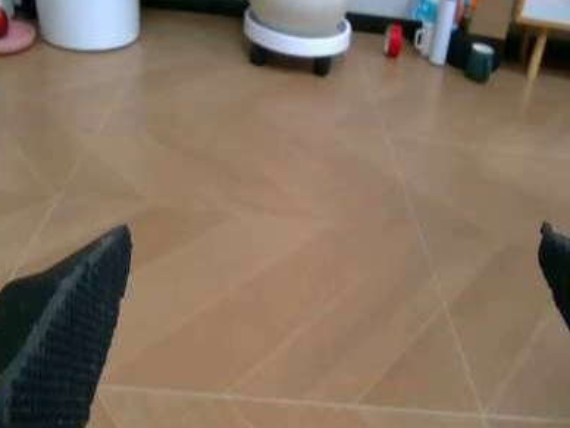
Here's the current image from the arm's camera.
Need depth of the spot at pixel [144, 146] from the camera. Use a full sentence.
In this image, the depth of the spot at pixel [144, 146] is roughly 1.248 metres.
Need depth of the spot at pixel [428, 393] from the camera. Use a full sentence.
In this image, the depth of the spot at pixel [428, 393] is roughly 0.775 metres.
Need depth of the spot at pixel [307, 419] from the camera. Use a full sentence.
In this image, the depth of the spot at pixel [307, 419] is roughly 0.720 metres.
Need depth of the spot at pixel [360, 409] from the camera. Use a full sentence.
In this image, the depth of the spot at pixel [360, 409] is roughly 0.741 metres.
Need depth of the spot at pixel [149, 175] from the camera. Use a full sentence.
In this image, the depth of the spot at pixel [149, 175] is roughly 1.157 metres.
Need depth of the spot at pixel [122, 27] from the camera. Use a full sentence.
In this image, the depth of the spot at pixel [122, 27] is roughly 1.718 metres.
